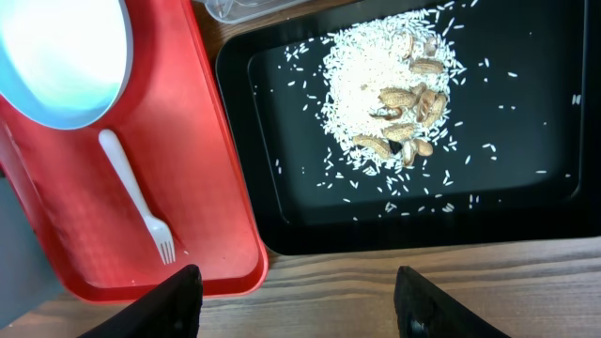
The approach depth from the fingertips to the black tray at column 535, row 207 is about 14cm.
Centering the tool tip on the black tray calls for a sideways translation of 19cm right.
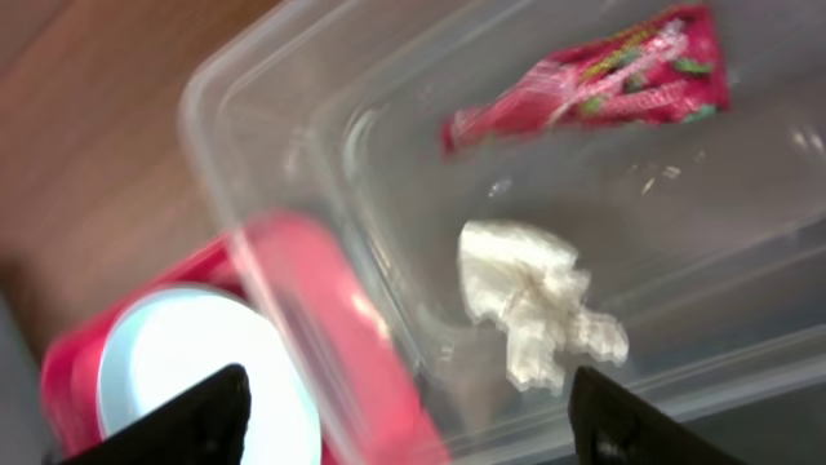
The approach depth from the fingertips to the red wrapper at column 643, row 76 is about 14cm.
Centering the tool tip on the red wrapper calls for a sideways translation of 11cm right.
